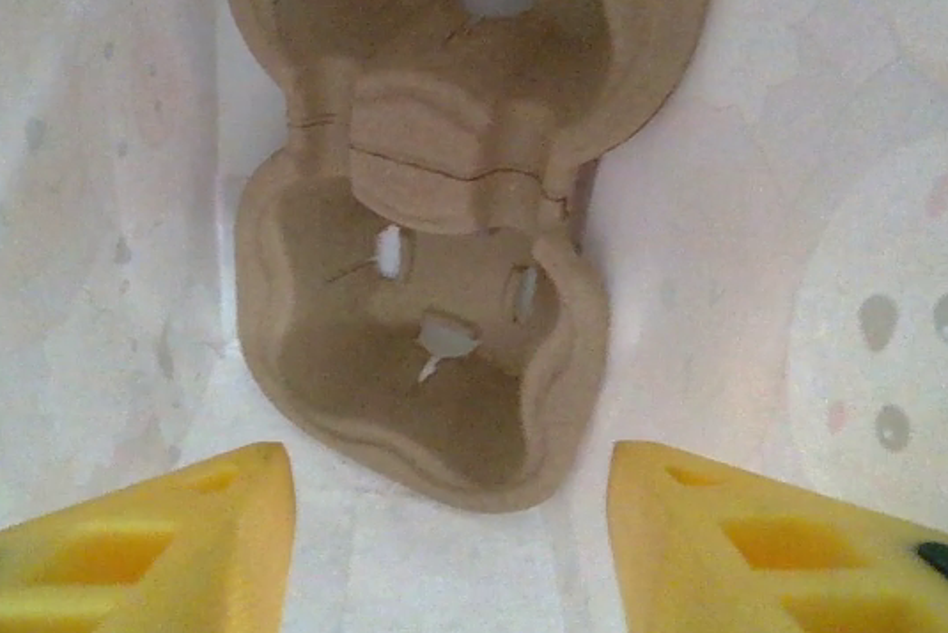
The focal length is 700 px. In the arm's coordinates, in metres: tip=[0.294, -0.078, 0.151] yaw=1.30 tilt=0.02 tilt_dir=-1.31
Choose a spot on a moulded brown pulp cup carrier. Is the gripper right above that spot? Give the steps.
Moulded brown pulp cup carrier: at (424, 309)
Spot straight below the gripper: (453, 220)
Error right in the picture ≈ -0.011 m
Error up in the picture ≈ -0.062 m
Picture right, in the arm's axes = (cos(yaw), sin(yaw)) = (cos(1.30), sin(1.30)) = (0.267, 0.964)
Picture up, in the arm's axes = (-sin(yaw), cos(yaw)) = (-0.964, 0.267)
Move = error right × picture right + error up × picture up = -0.011 × (0.267, 0.964) + (-0.062) × (-0.964, 0.267) = (0.057, -0.027) m
New position = tip + move = (0.294, -0.078) + (0.057, -0.027) = (0.351, -0.105) m
Distance to move = √(0.057² + (-0.027)²) = 0.063 m
Lined up (within 0.02 m)? 0.063 ≥ 0.02, so no
